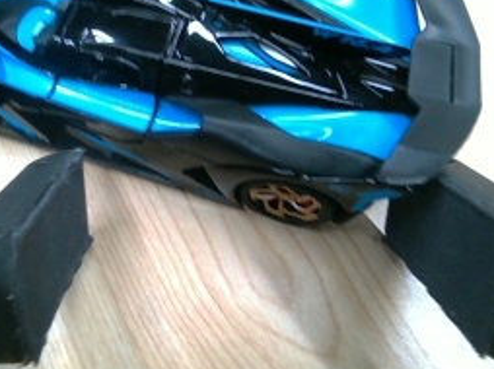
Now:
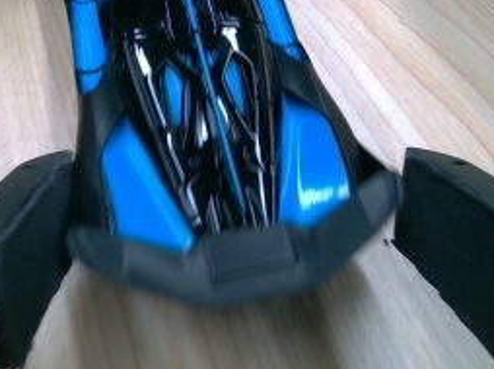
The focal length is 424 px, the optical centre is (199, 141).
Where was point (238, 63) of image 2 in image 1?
moved
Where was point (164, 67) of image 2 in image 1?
moved
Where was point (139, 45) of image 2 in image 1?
moved
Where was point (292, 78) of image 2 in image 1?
moved
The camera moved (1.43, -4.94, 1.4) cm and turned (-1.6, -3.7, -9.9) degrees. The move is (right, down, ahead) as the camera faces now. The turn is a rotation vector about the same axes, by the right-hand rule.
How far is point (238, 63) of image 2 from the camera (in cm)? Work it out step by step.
Match in image 1: it moved, so can't triangulate
Depth ≈ 8.5 cm
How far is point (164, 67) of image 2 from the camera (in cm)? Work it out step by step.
Match in image 1: it moved, so can't triangulate
Depth ≈ 8.5 cm
